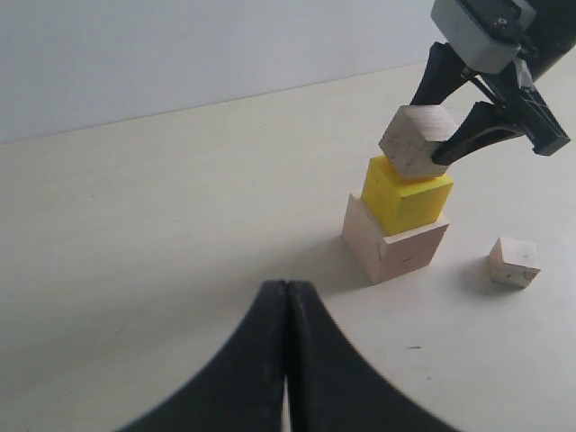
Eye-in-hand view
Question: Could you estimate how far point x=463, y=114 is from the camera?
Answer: roughly 0.740 m

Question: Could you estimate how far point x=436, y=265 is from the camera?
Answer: roughly 0.532 m

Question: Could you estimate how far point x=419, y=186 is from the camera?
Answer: roughly 0.426 m

